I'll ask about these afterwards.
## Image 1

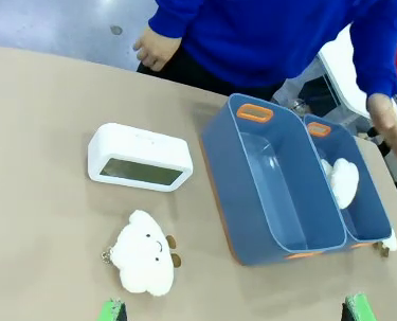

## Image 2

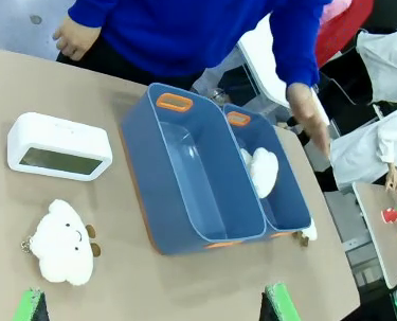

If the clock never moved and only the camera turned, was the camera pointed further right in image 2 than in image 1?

yes

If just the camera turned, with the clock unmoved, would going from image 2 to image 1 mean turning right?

no

